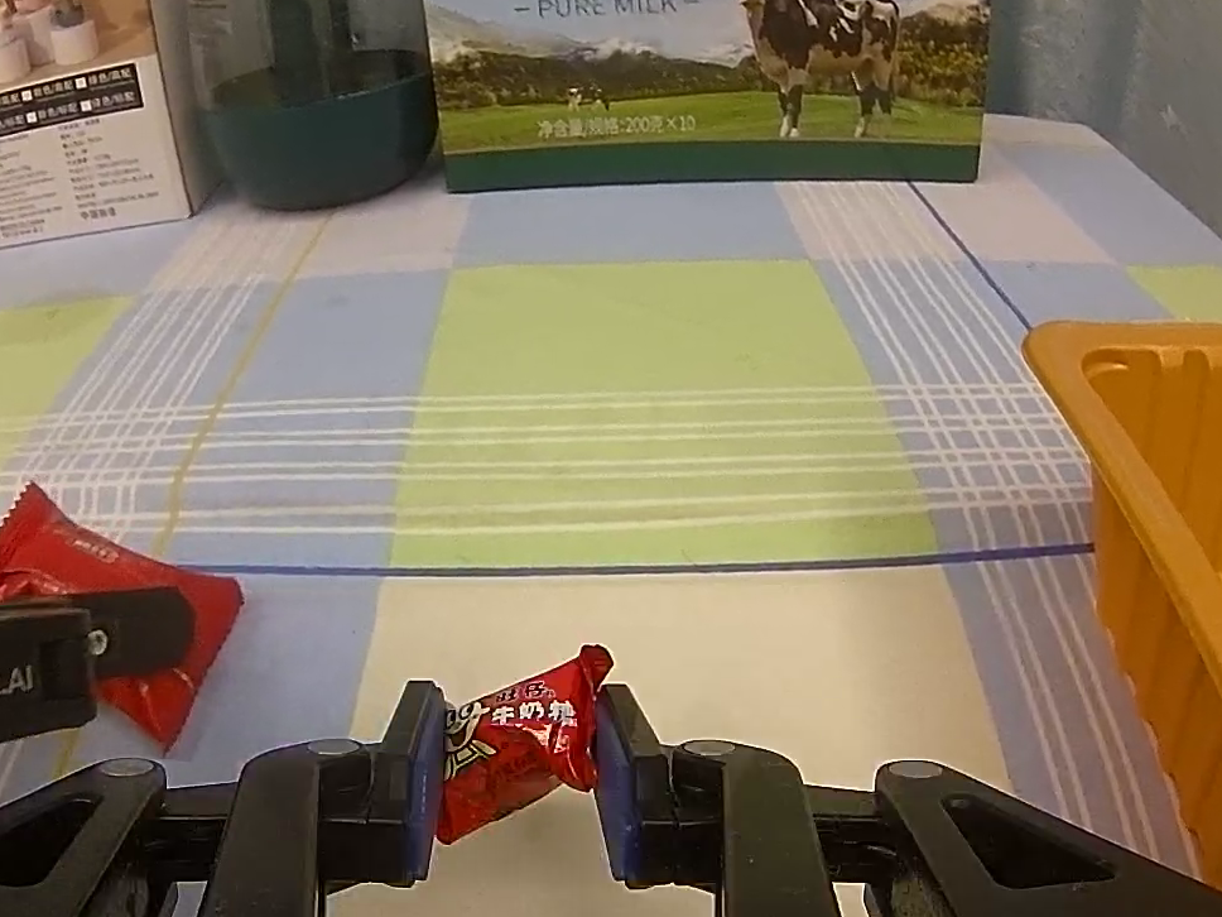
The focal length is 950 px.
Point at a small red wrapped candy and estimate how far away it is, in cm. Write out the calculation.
Location: (520, 733)
Opposite edges: (502, 689), (543, 798)
Span in the image = √((543 − 502)² + (798 − 689)²) = 116 px
Real span ≈ 1.8 cm
Depth = focal length × real span ÷ span in the image = 950 × 1.8 ÷ 116 = 14.7 cm
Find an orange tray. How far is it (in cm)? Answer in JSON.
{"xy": [1151, 493], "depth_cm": 15.0}
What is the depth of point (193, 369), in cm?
34.3
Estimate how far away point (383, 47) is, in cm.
42.1
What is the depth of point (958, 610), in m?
0.22
